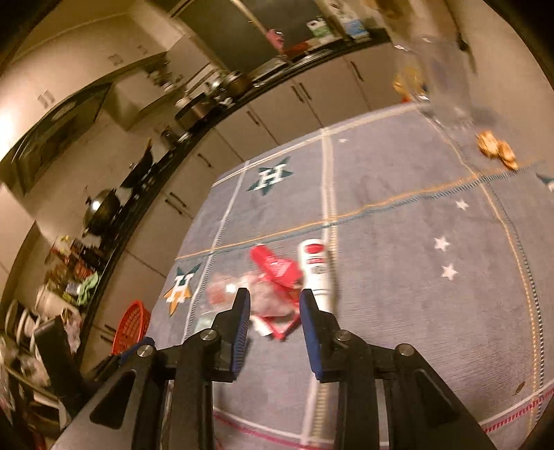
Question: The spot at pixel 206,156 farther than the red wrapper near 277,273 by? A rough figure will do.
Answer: about 116 cm

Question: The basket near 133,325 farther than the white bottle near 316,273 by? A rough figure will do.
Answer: about 27 cm

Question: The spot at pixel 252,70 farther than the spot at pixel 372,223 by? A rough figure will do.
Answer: about 126 cm

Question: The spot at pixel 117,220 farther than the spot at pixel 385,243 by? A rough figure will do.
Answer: about 80 cm

